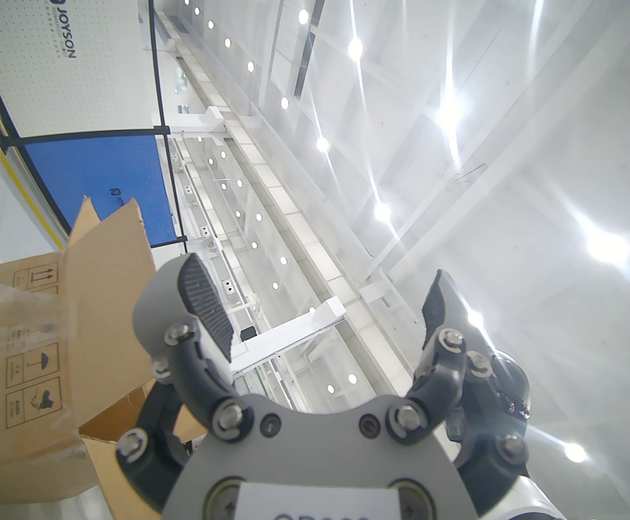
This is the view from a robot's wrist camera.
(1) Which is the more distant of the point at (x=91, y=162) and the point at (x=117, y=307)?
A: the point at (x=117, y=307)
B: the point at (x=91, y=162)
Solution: B: the point at (x=91, y=162)
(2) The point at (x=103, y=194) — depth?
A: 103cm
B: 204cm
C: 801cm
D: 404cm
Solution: B: 204cm
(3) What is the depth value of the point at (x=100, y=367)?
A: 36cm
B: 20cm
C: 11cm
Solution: B: 20cm
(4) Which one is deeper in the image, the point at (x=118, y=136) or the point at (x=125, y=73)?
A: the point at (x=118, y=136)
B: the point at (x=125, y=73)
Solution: A: the point at (x=118, y=136)
